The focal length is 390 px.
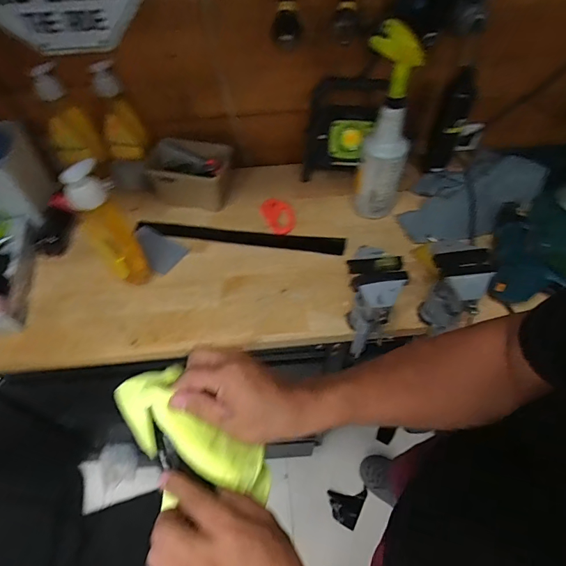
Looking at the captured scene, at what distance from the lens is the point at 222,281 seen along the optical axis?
0.709 metres

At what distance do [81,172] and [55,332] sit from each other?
27.3cm

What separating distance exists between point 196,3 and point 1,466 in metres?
1.282

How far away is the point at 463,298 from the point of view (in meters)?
0.539

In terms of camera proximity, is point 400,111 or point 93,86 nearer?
point 400,111

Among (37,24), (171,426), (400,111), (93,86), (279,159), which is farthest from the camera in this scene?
(279,159)

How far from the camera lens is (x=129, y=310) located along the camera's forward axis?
2.241 feet

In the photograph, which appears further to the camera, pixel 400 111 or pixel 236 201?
pixel 236 201

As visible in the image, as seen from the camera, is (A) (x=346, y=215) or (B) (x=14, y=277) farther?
(A) (x=346, y=215)

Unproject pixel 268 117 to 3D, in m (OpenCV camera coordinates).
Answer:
(-0.030, -0.352, 0.827)

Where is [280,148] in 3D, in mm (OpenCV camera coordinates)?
(-6, -315, 909)

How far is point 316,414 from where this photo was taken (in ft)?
1.145

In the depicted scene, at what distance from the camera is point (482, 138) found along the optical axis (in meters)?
0.910

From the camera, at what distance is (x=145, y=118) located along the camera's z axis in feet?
2.693

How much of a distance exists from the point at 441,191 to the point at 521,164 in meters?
0.176

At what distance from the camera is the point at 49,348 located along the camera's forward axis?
2.054 feet

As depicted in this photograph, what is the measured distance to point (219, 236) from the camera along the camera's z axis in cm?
77.2

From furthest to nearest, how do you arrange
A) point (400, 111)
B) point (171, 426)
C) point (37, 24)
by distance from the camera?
1. point (37, 24)
2. point (400, 111)
3. point (171, 426)

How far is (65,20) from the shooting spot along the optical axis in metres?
0.679

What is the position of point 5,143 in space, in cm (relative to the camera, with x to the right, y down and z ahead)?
(-52.9, -26.6, 74.1)

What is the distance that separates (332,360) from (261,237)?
285mm

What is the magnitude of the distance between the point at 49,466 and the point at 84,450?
101 millimetres

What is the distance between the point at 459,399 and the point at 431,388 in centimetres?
2.6
